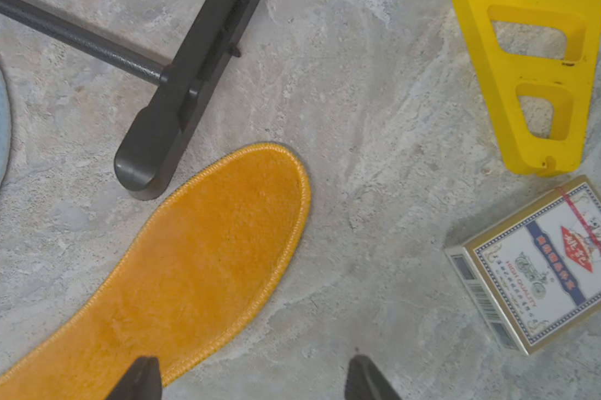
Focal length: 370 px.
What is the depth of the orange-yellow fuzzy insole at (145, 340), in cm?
19.6
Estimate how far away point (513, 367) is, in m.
0.208
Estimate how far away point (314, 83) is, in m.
0.248
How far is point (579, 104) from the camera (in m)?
0.233
